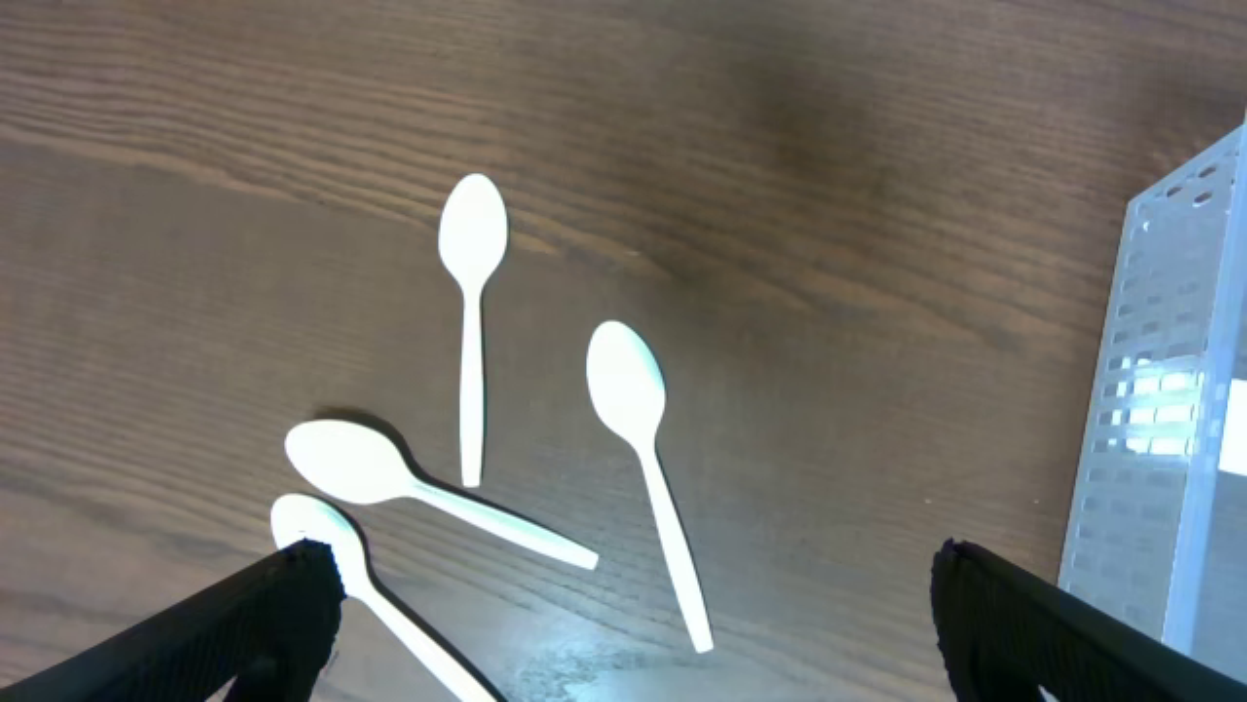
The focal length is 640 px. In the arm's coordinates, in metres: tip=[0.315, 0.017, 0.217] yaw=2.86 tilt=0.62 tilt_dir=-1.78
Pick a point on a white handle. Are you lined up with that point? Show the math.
White handle: pixel (673, 539)
Going straight down, the gripper lands at: (649, 493)
Offset right in the picture ≈ 0.011 m
Offset up in the picture ≈ -0.022 m
Picture right, in the arm's axes = (cos(yaw), sin(yaw)) = (cos(2.86), sin(2.86)) = (-0.961, 0.278)
Picture up, in the arm's axes = (-sin(yaw), cos(yaw)) = (-0.278, -0.961)
Move = offset right × picture right + offset up × picture up = 0.011 × (-0.961, 0.278) + (-0.022) × (-0.278, -0.961) = (-0.004, 0.024) m
New position = tip + move = (0.315, 0.017) + (-0.004, 0.024) = (0.311, 0.041) m
Length of the move = √((-0.004)² + 0.024²) = 0.024 m
Lined up (within 0.02 m)? 0.024 ≥ 0.02, so no
